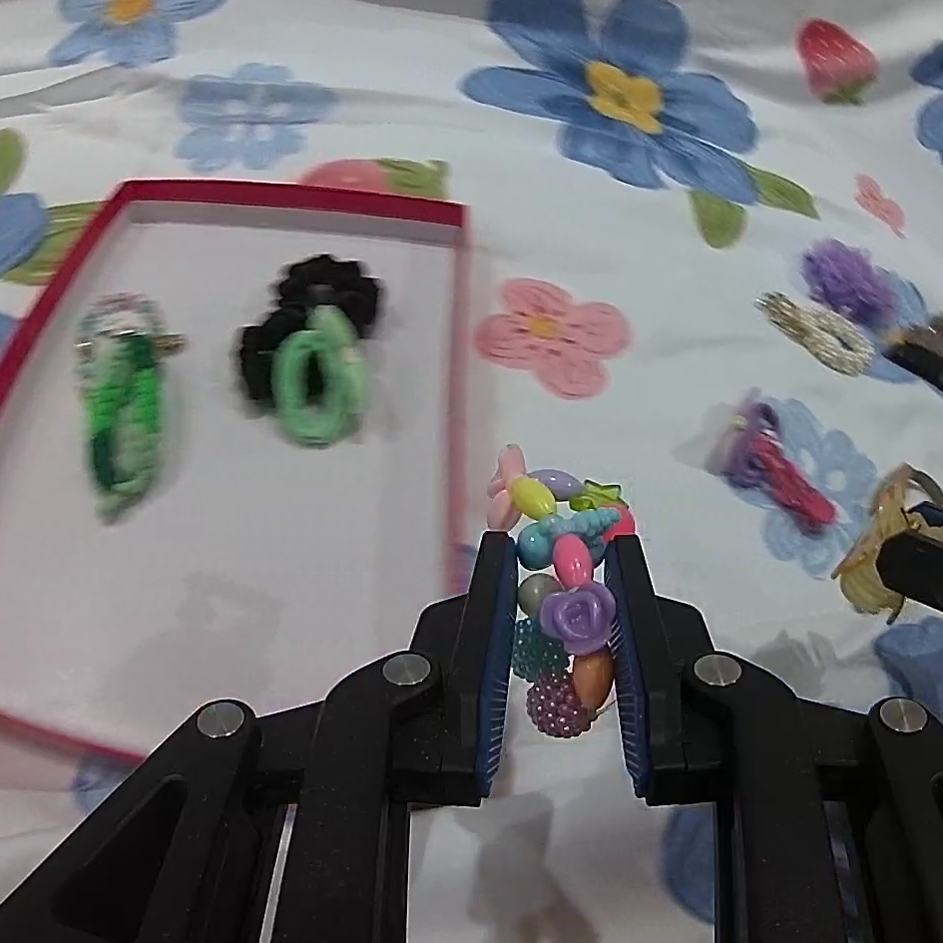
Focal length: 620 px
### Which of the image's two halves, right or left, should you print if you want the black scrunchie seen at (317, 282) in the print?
left

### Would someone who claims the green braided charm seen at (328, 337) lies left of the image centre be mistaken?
no

